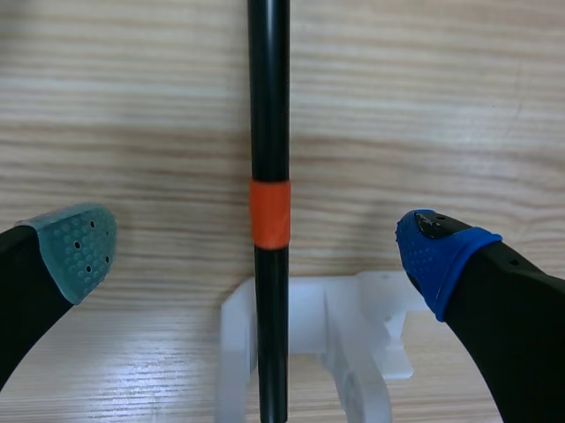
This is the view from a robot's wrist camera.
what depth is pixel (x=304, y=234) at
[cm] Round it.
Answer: 15 cm
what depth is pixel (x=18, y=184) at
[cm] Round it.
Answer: 13 cm
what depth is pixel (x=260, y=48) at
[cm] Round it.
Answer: 9 cm
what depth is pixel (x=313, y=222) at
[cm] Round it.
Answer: 15 cm
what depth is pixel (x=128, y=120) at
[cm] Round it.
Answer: 12 cm
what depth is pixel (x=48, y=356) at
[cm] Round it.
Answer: 16 cm
